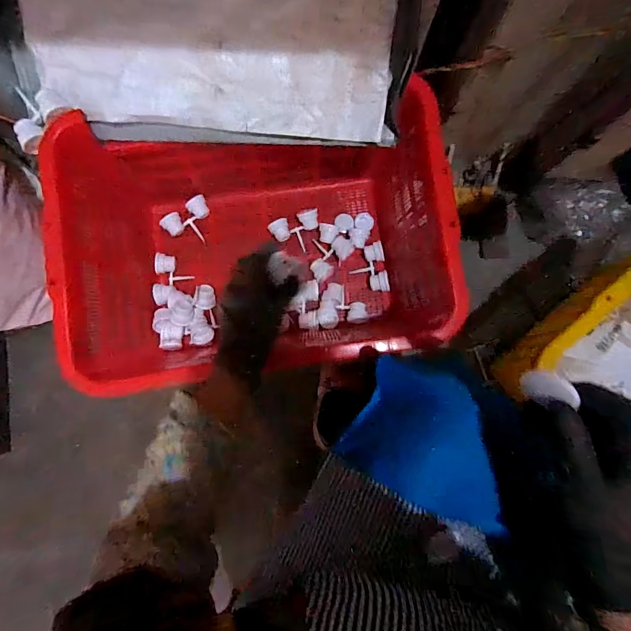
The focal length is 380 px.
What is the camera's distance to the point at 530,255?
881mm

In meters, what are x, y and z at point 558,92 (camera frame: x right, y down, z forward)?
(0.432, -0.396, 0.676)

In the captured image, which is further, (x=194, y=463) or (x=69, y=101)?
(x=69, y=101)

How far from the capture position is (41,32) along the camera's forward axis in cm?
57.1

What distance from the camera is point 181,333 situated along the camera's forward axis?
81.2cm

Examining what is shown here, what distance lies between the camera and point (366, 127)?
0.624m

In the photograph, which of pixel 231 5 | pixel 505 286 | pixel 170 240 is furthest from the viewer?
pixel 505 286

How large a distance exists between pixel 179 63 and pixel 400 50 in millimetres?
346

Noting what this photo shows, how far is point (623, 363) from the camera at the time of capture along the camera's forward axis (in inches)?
31.94

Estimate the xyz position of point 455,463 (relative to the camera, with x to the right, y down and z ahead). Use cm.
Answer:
(15.3, 16.1, 41.6)

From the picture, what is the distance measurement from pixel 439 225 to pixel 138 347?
1.937 ft

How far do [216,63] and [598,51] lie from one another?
60.0cm

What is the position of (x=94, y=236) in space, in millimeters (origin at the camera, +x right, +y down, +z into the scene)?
(-395, -142, 682)

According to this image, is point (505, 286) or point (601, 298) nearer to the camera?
point (601, 298)

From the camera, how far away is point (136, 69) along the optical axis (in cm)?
60.1

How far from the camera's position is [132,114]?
0.631 meters

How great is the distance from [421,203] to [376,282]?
224 millimetres

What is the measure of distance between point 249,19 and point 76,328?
1.794 ft

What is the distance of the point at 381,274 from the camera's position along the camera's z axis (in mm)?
846

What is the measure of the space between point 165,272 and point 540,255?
84.8cm

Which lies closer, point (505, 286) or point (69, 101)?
point (69, 101)

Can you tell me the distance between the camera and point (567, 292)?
2.757ft

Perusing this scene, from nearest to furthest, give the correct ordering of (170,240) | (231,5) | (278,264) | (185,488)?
1. (185,488)
2. (278,264)
3. (231,5)
4. (170,240)
